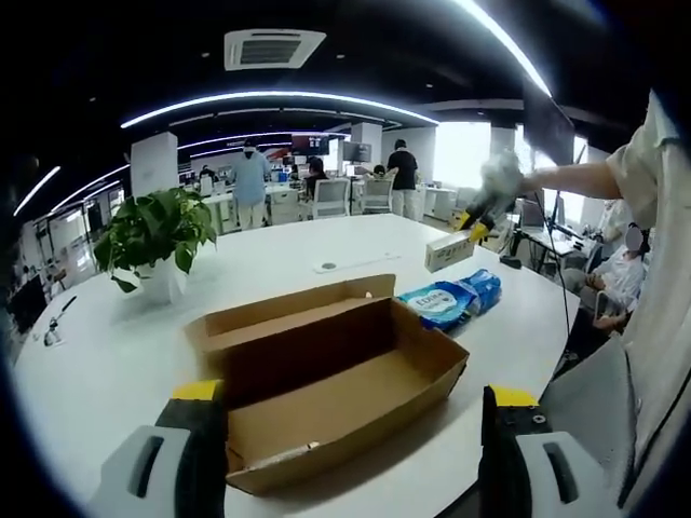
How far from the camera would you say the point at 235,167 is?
215.0cm

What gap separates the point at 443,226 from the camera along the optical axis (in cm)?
431.6

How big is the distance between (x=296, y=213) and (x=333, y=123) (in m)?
4.28

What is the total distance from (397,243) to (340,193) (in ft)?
6.76

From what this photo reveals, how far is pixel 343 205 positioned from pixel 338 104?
10.320ft

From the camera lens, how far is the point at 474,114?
337.7 centimetres

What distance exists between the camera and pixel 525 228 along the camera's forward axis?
2.754ft

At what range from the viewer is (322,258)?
2.326 feet

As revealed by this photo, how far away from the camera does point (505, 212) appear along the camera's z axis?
357 millimetres

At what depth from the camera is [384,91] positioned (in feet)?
10.58

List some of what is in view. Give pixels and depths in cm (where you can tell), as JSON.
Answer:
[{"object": "shoe box", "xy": [335, 394], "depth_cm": 28.4}, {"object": "blue soft pack", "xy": [454, 299], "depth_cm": 43.6}, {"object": "white carton", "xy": [447, 251], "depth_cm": 41.6}, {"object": "white table", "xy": [97, 356]}]

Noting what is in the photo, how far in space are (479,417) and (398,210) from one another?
3759mm

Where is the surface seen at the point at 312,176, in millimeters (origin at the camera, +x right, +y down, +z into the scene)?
(-554, -1333, 2607)

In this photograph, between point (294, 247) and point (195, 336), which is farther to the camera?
point (294, 247)

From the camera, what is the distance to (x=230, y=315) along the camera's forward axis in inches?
14.36

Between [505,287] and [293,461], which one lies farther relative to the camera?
[505,287]

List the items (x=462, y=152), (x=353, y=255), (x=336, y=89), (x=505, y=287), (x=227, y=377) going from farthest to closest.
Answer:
1. (x=462, y=152)
2. (x=336, y=89)
3. (x=353, y=255)
4. (x=505, y=287)
5. (x=227, y=377)

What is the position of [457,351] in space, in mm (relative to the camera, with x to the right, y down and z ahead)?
(123, 84, 252)
